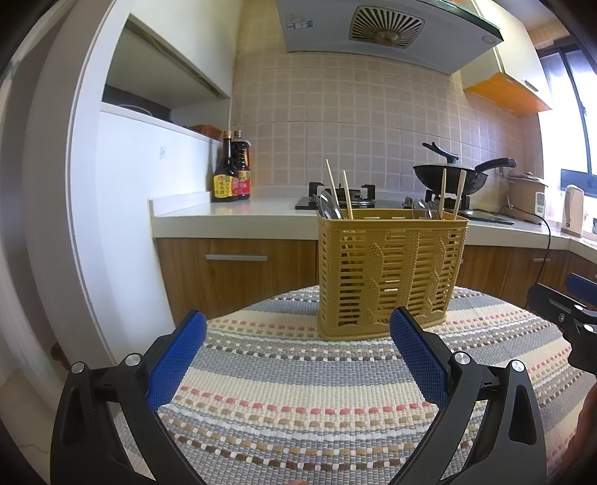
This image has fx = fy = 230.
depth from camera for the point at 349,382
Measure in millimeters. 195 mm
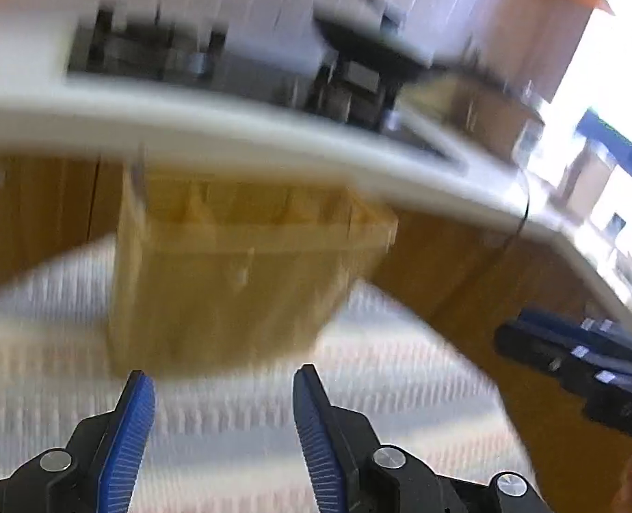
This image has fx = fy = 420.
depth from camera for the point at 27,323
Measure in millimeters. 262 mm
